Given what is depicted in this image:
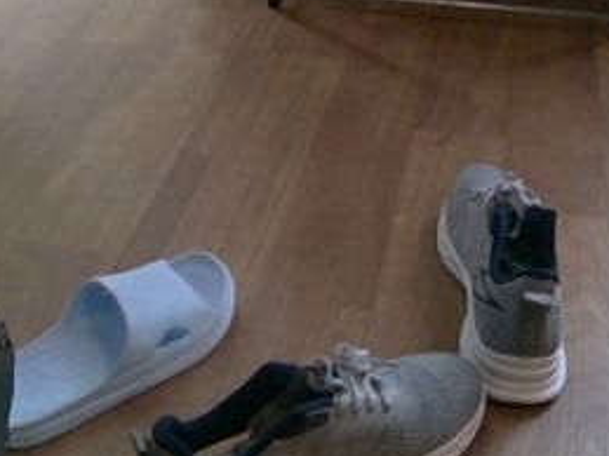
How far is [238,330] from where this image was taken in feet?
2.695

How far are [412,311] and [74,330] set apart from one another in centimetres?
29.1

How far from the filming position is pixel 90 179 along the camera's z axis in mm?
1007

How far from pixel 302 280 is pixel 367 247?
79 millimetres

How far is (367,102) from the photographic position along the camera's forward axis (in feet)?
3.678

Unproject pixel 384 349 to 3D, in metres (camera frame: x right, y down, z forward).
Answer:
(0.068, 0.101, 0.807)

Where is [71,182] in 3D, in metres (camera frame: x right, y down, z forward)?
(-0.248, -0.050, 1.004)

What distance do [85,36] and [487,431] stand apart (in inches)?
32.41

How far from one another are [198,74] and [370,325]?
19.61 inches

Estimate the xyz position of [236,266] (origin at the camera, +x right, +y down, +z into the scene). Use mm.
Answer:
(-64, 35, 888)

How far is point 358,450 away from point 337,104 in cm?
55.1

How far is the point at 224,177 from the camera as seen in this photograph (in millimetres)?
1004

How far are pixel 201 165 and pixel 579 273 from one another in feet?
1.356

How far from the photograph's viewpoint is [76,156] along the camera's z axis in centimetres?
104.2

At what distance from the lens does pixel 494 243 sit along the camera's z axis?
2.420 feet

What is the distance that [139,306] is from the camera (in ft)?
2.518

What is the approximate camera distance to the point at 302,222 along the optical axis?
0.938 m

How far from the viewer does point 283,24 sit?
4.264ft
